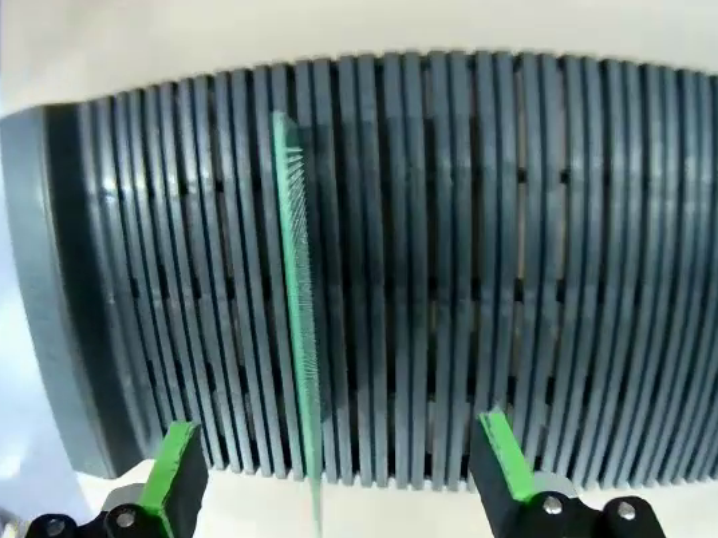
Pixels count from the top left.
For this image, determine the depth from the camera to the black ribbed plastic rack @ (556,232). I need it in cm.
Around 16.2 centimetres.

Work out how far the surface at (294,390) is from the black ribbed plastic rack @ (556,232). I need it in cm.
It's about 12.0 centimetres.

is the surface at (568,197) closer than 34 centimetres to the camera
yep

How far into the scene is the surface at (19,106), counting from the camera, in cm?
Looks like 20.8 centimetres.

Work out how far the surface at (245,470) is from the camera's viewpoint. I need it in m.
0.212 metres.

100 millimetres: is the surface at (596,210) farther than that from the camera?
yep

